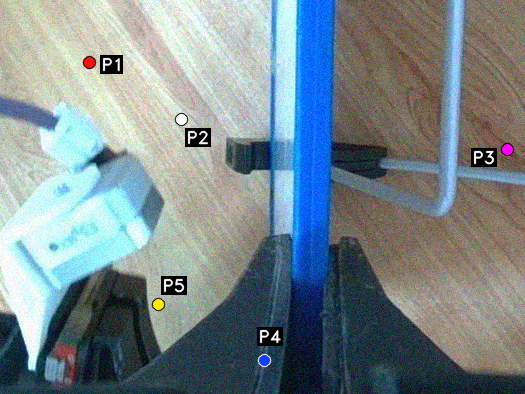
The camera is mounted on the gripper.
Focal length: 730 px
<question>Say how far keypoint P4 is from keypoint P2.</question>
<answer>~0.301 meters.</answer>
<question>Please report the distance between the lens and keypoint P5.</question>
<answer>~0.403 meters.</answer>
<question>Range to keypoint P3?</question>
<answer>~0.289 meters.</answer>
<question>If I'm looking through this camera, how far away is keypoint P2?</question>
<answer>~0.378 meters.</answer>
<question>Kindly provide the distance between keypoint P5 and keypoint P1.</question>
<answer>~0.139 meters.</answer>
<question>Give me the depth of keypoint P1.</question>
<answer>~0.409 meters.</answer>
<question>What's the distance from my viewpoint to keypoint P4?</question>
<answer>~0.086 meters.</answer>
